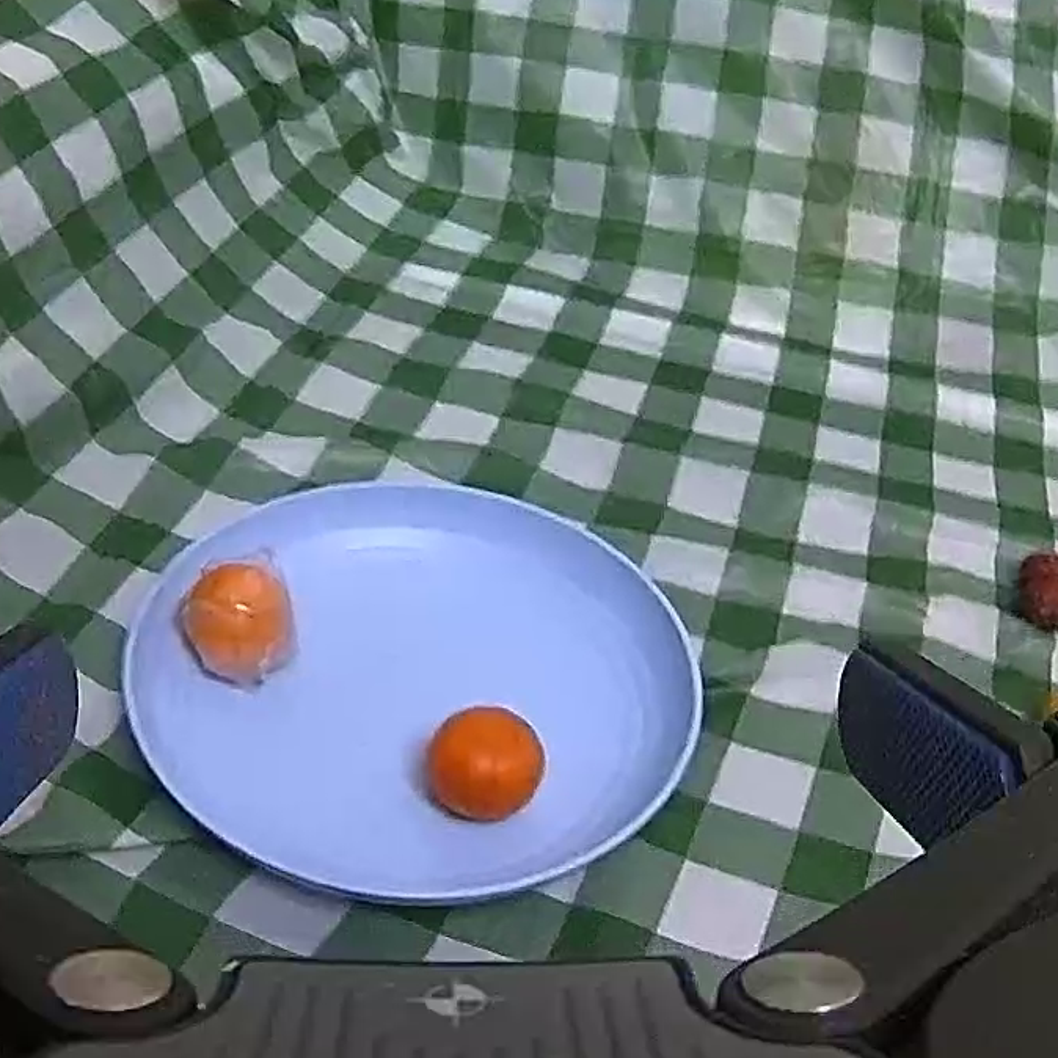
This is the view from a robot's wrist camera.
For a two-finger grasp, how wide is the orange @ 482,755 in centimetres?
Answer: 3.7 centimeters.
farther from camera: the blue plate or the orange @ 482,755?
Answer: The blue plate.
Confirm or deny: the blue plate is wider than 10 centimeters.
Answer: Yes.
